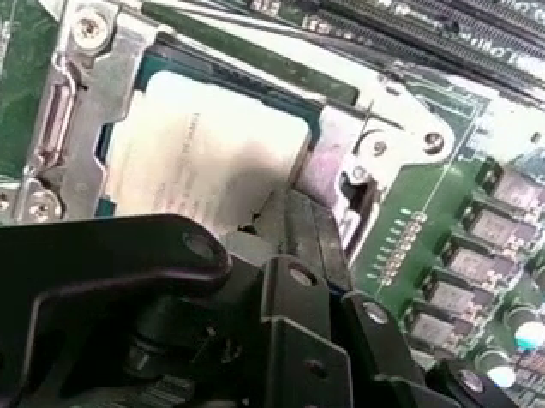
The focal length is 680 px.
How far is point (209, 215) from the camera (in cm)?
16.8
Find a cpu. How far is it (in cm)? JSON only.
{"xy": [194, 151], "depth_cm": 15.7}
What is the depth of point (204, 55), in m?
0.15
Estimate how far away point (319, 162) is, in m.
0.16
